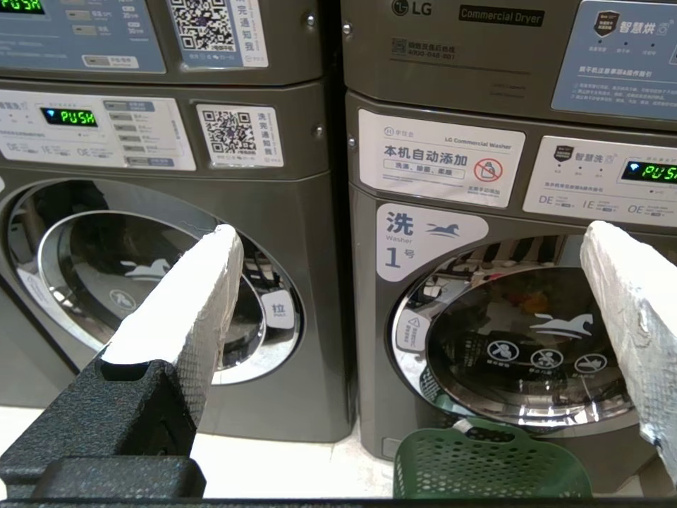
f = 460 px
So is the green laundry basket located at 486,462 further from the camera than 39 cm, would you say? Answer: Yes.
Tell me: the spot at 133,206 or the spot at 120,108, which is nearer the camera? Answer: The spot at 120,108.
Tell me by how much the spot at 341,298 is farther from the camera than the spot at 484,324. Use centimeters. Answer: 11.9 cm.
Does the spot at 92,309 lie beyond 66 cm of the camera? Answer: Yes.
distance from camera to the spot at 44,130? Use centimeters. Answer: 64.0 cm.
Along the viewing direction, how far away is the spot at 506,274? Use centimeters. Answer: 65.0 cm.
